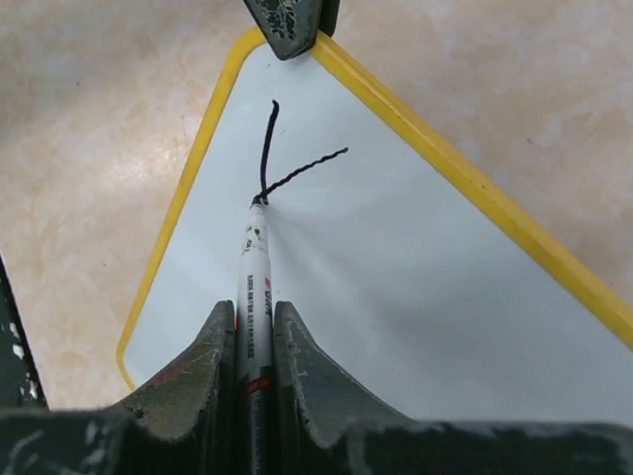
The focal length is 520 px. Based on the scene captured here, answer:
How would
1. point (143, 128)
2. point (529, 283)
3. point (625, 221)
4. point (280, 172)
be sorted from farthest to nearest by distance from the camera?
1. point (143, 128)
2. point (625, 221)
3. point (280, 172)
4. point (529, 283)

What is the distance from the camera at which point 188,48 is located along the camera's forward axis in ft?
1.31

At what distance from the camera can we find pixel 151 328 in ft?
0.94

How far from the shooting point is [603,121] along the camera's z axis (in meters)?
0.37

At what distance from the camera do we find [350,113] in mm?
151

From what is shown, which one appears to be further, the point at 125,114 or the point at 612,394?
the point at 125,114

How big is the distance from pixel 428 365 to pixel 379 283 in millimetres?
33

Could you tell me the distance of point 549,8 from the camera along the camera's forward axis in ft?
1.27

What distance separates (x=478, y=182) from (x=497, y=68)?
0.914ft

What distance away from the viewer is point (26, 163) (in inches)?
15.48

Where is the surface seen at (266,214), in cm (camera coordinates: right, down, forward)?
(-1.9, -0.8, 18.8)

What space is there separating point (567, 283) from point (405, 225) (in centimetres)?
4.6

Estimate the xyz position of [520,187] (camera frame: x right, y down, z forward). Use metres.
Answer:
(0.141, -0.035, 0.369)

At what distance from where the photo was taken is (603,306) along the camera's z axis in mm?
134

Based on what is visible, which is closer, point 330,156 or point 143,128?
point 330,156

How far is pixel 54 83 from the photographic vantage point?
15.82 inches

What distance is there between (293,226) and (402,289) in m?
0.04
